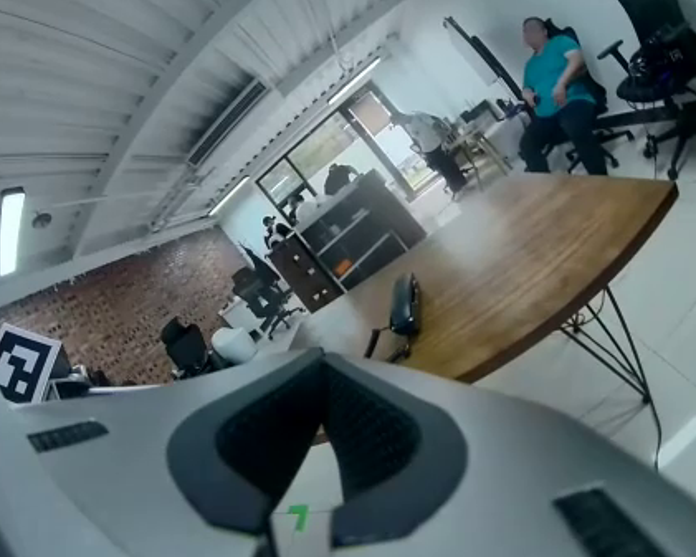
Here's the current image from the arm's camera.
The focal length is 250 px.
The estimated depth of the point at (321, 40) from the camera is 2238 millimeters.
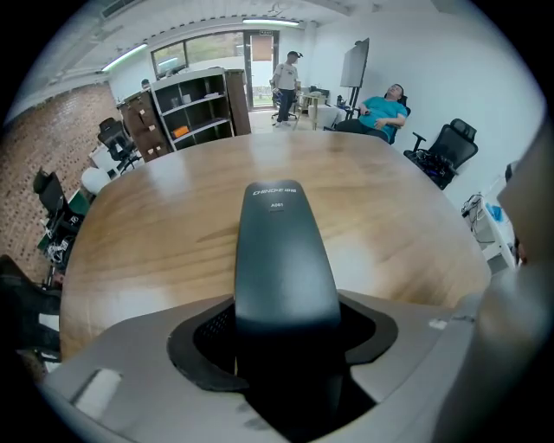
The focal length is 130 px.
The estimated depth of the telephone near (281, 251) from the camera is 88 millimeters.
